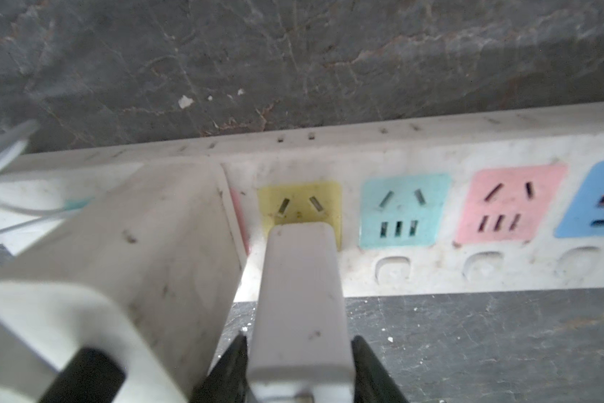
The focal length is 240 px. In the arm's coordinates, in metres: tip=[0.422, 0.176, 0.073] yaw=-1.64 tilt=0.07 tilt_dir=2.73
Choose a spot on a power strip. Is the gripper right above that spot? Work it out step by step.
Power strip: pixel (541, 148)
Going straight down, the gripper lands at: (305, 243)
Error right in the picture ≈ 0.085 m
Error up in the picture ≈ 0.065 m
Picture right, in the arm's axes = (cos(yaw), sin(yaw)) = (cos(-1.64), sin(-1.64)) = (-0.069, -0.998)
Picture up, in the arm's axes = (-sin(yaw), cos(yaw)) = (0.998, -0.069)
Move = error right · picture right + error up · picture up = 0.085 · (-0.069, -0.998) + 0.065 · (0.998, -0.069) = (0.059, -0.089) m
Target = tip + move = (0.422, 0.176) + (0.059, -0.089) = (0.481, 0.087) m
Distance to move = √(0.059² + (-0.089)²) = 0.107 m
Lined up (within 0.02 m)? 0.107 ≥ 0.02, so no
